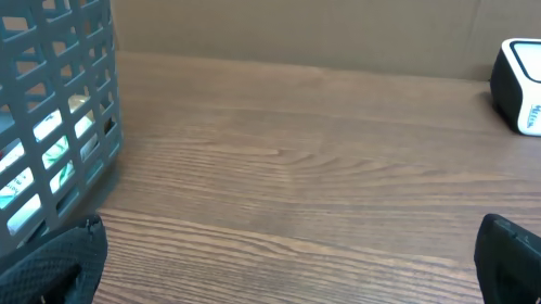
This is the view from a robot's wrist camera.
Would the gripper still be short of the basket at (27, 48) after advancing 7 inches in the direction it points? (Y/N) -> N
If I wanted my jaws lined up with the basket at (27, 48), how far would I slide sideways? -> 15.0 centimeters to the left
